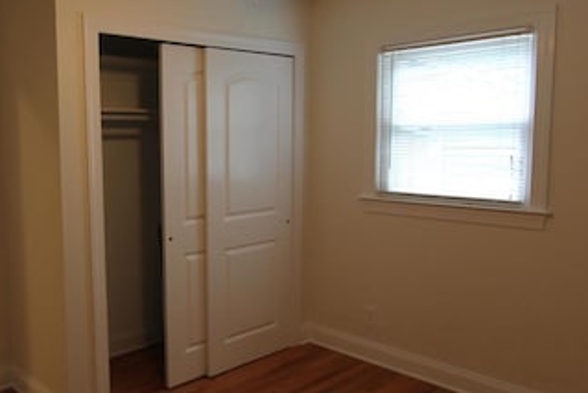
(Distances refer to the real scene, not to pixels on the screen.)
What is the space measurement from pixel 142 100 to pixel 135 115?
0.21 metres

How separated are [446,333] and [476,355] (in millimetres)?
188

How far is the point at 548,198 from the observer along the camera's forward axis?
3.05 m

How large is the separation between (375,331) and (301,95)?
1.62 metres

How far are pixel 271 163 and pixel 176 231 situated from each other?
33.3 inches

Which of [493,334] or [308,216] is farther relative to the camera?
[308,216]

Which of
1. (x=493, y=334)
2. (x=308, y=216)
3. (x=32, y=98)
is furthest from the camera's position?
(x=308, y=216)

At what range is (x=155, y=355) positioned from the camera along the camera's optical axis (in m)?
3.77

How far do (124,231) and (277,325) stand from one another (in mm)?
1232

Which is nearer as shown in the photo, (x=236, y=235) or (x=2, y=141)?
(x=2, y=141)

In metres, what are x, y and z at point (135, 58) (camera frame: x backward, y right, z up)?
(-3.69, -1.08, 0.93)

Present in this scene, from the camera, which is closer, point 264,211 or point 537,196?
point 537,196

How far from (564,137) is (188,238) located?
78.4 inches

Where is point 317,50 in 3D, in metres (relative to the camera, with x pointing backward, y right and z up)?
(-3.88, 0.14, 0.98)

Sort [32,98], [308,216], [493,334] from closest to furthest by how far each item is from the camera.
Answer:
[32,98]
[493,334]
[308,216]

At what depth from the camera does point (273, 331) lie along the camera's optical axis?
3.83m

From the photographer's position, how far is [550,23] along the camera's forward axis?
2.97 metres

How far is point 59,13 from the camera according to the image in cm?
251

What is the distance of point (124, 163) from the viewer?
3745 mm

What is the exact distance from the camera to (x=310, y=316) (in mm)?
4083

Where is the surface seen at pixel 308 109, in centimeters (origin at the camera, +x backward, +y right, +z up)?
(-393, 8, 59)

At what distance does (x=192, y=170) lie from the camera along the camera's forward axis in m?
3.23

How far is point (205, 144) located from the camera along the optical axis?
3255mm
